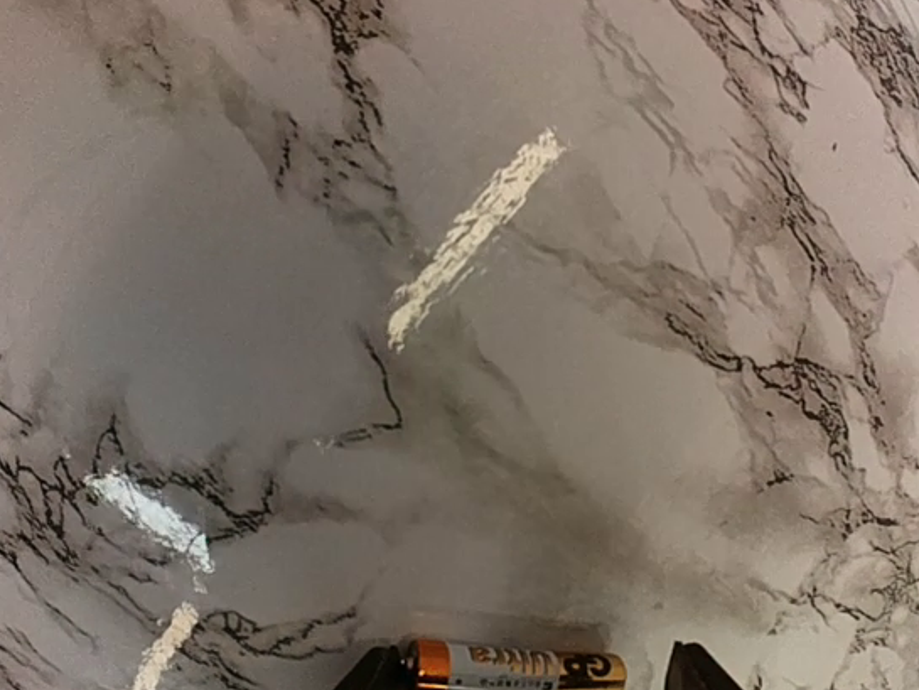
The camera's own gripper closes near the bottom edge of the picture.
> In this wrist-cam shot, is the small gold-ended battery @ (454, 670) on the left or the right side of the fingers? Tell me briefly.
Easy: left.
